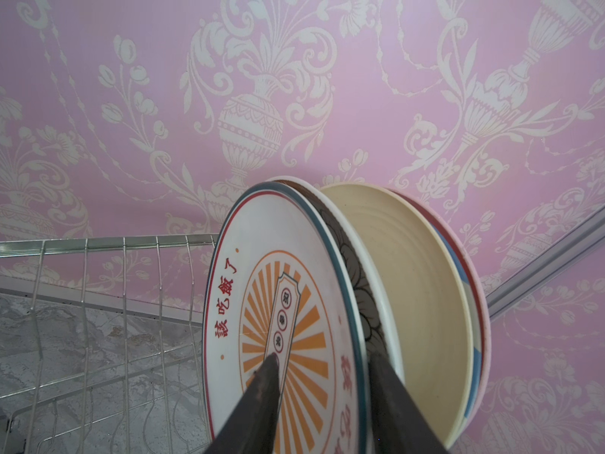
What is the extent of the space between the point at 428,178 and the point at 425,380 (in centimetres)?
30.8

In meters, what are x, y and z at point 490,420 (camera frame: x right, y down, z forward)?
(0.407, 0.390, 0.523)

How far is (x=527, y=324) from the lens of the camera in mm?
499

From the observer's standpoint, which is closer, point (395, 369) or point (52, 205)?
point (395, 369)

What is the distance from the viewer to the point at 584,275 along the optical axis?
1.410 ft

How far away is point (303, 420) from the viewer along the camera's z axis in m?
0.130

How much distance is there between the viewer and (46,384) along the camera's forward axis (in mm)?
403

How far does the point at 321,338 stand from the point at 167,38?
0.325 m

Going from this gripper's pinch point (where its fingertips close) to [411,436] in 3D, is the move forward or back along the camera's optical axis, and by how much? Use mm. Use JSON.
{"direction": "back", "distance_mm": 37}

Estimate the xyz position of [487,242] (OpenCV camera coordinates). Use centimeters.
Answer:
(35.5, 2.7, 45.9)

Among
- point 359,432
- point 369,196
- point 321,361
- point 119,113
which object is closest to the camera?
point 359,432

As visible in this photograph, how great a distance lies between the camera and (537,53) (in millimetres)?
274

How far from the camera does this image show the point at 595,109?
0.308 meters

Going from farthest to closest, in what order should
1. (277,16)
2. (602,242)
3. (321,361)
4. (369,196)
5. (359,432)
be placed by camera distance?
(602,242) > (277,16) > (369,196) > (321,361) > (359,432)

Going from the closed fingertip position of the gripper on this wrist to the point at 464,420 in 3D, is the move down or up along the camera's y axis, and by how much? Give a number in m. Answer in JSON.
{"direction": "down", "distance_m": 0.051}

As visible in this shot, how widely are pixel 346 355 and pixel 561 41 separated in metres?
0.415

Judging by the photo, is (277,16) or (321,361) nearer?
(321,361)

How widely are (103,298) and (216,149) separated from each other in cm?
37.7

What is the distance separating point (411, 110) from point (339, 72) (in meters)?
0.105

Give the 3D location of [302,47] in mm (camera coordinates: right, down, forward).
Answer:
(1, -188, 281)

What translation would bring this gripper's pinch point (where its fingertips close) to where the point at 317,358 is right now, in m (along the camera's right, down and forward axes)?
(0.000, 0.010, 0.027)

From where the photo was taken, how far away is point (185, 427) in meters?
0.423

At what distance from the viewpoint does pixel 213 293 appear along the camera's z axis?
0.711ft

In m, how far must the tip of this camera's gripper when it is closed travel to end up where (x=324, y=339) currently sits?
0.022

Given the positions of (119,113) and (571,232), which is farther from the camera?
(571,232)

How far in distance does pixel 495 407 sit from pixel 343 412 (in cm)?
65.4

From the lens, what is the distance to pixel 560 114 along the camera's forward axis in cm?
31.4
